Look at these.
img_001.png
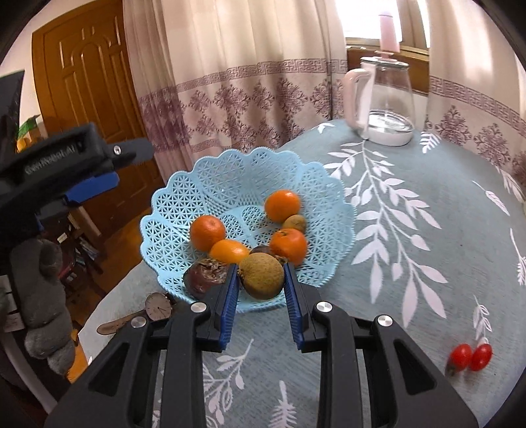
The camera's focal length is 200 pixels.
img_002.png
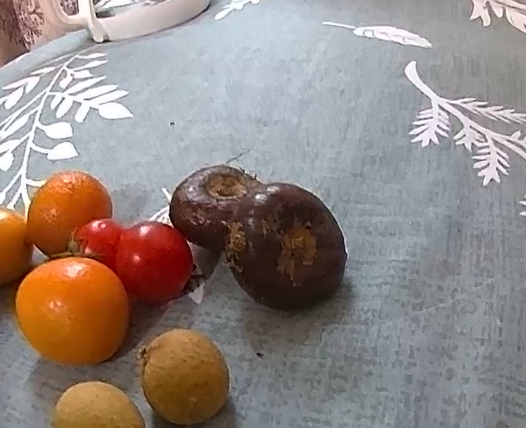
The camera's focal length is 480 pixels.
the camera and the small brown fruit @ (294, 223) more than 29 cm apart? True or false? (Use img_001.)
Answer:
False
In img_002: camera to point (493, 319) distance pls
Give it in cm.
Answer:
14.5
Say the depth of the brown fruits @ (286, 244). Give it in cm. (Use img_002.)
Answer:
15.4
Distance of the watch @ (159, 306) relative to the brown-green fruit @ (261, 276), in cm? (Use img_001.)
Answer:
13.6
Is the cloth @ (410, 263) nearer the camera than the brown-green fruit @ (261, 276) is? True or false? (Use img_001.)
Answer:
False
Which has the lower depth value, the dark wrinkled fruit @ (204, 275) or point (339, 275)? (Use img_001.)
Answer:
dark wrinkled fruit @ (204, 275)
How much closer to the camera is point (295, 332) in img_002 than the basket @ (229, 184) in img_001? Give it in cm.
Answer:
12.0
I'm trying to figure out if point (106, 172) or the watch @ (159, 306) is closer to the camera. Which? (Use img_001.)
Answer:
point (106, 172)
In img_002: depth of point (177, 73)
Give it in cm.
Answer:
35.9
